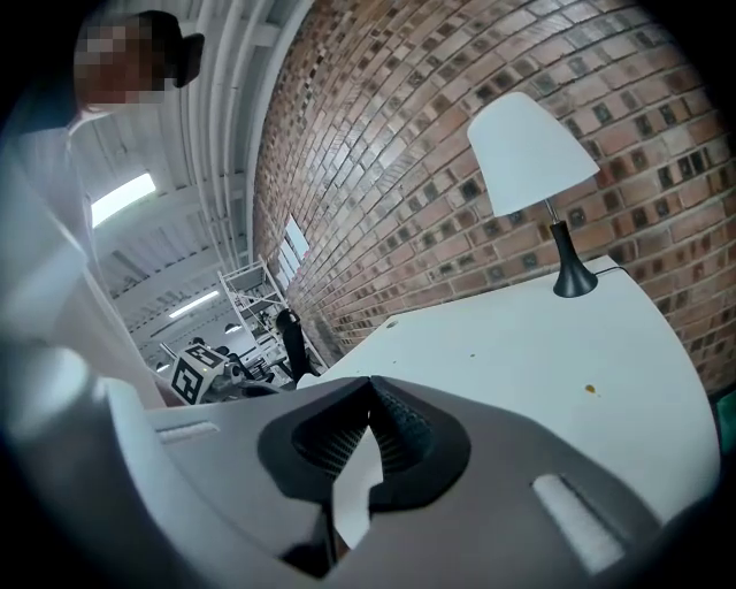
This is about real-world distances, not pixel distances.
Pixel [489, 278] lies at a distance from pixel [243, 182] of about 263.4 cm.
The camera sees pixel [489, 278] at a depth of 45.0 cm.
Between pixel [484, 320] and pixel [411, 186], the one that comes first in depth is pixel [484, 320].
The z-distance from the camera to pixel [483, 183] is 34.9 cm.
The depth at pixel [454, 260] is 50.4 cm.
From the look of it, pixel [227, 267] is 293.8 cm from the camera.
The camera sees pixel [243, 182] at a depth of 165.2 cm.
